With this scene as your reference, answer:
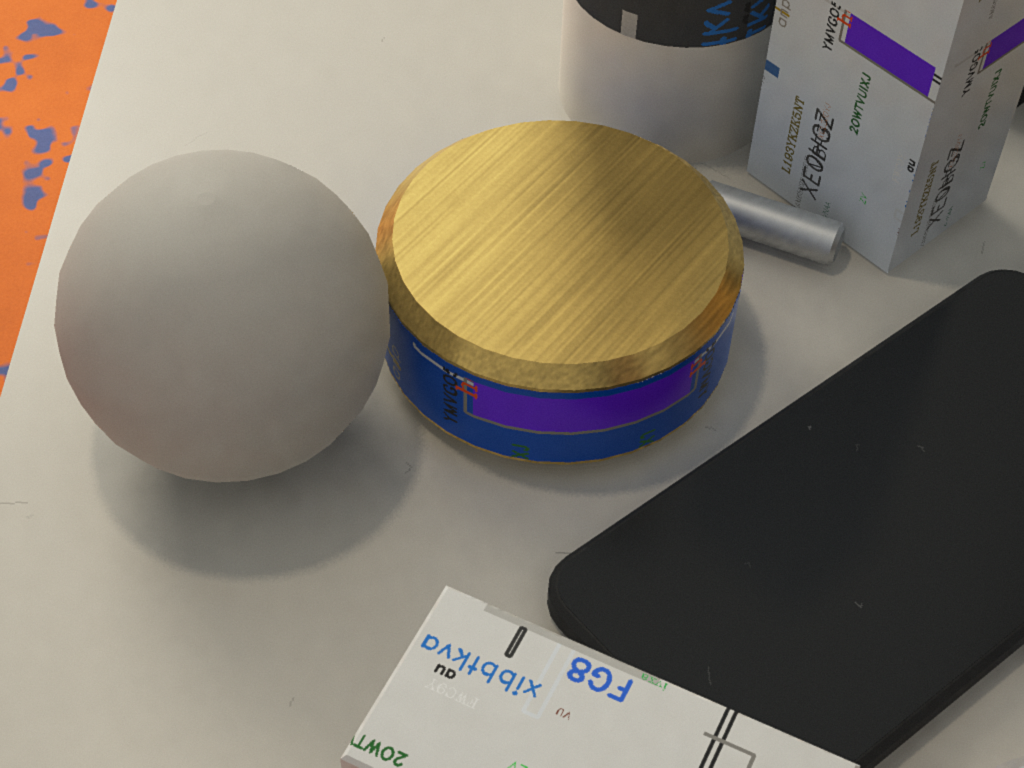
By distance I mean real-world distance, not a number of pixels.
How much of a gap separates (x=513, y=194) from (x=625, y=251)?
0.102ft

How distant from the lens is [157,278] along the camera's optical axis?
34.0 cm

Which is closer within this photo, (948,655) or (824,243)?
(948,655)

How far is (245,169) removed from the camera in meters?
0.36

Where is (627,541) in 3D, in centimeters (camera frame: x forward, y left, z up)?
(37.3, -2.5, -3.4)

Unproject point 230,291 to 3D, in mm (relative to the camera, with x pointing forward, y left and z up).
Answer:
(339, 56, 18)

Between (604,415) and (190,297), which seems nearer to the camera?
(190,297)

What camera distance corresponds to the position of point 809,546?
373 millimetres

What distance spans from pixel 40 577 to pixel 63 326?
58 mm

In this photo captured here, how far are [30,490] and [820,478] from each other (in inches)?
7.00

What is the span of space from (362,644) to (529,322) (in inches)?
3.08

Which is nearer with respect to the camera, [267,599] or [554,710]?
[554,710]

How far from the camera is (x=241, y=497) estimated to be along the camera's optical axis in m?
0.39

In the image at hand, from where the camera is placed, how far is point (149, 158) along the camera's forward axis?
1.497 feet

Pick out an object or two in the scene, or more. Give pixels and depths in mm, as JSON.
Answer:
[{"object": "can", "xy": [559, 290], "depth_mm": 383}]

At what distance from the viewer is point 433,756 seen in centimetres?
28.9

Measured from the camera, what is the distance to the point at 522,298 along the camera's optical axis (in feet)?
1.25

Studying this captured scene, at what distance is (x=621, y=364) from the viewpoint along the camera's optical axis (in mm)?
371
